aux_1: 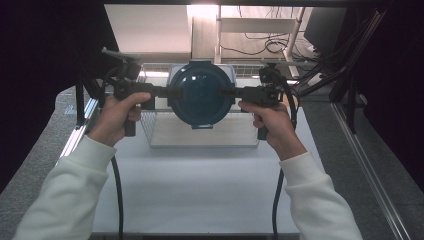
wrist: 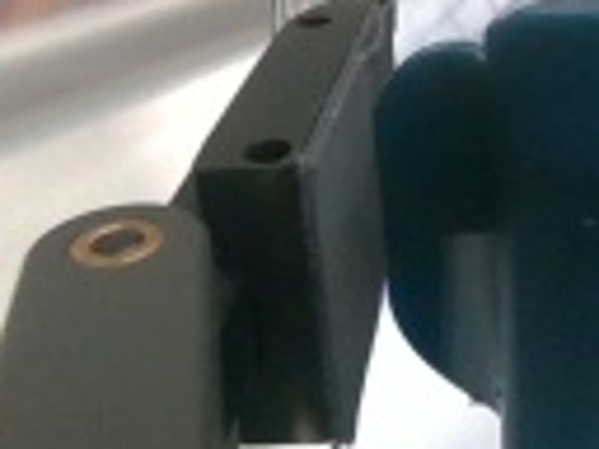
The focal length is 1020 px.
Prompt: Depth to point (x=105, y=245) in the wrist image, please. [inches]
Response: 3.2 inches.

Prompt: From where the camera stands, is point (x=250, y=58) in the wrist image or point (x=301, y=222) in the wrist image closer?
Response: Point (x=301, y=222) in the wrist image is closer to the camera.

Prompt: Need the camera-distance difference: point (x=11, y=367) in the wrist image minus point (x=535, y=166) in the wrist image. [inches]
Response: Depth difference is -1.0 inches.

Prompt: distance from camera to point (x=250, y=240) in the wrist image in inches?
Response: Close to 3.3 inches.

